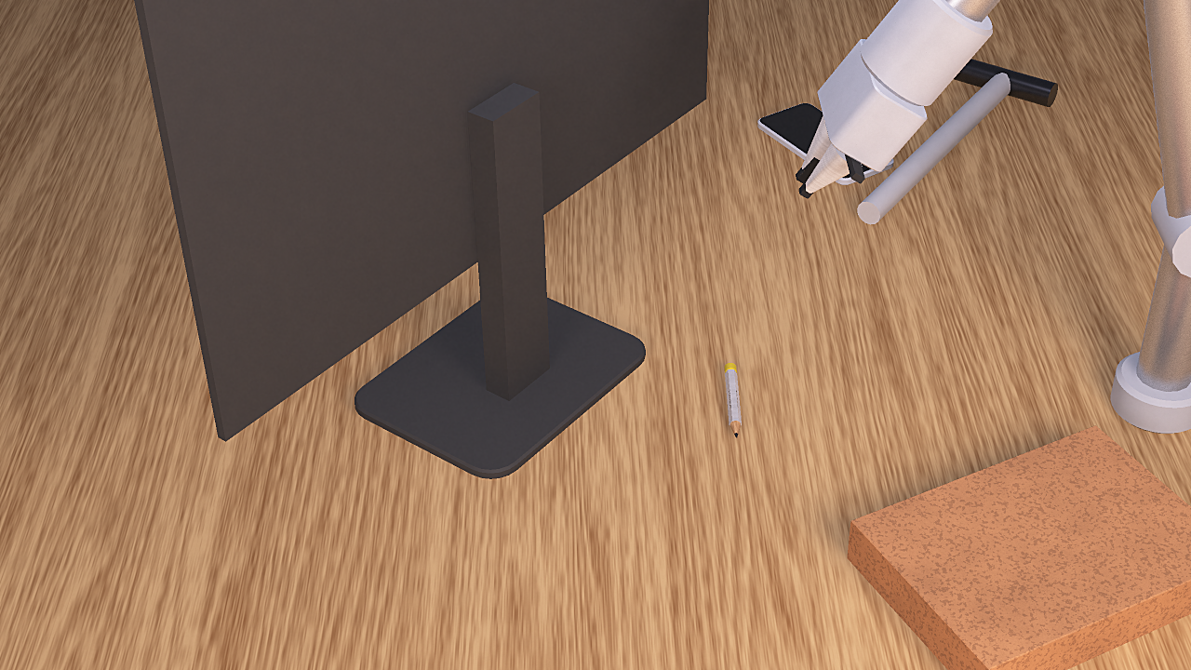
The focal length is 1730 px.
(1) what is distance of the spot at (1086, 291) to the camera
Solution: Approximately 5.2 ft.
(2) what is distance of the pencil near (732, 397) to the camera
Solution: Approximately 4.8 ft.
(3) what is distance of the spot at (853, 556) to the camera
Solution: Approximately 4.3 ft.
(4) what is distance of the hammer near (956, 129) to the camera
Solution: Approximately 5.8 ft.
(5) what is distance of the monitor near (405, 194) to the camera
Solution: Approximately 4.2 ft.
